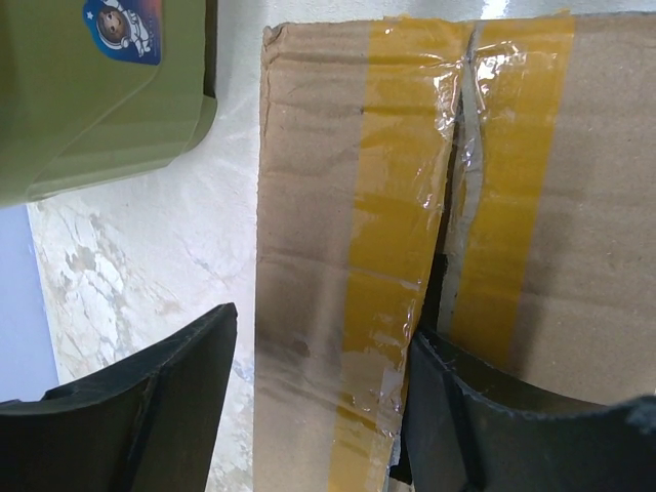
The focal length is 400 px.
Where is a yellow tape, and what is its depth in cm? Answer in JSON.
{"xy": [415, 55], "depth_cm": 10.6}
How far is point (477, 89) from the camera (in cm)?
10.3
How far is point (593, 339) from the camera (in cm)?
10.7
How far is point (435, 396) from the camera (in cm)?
8.9
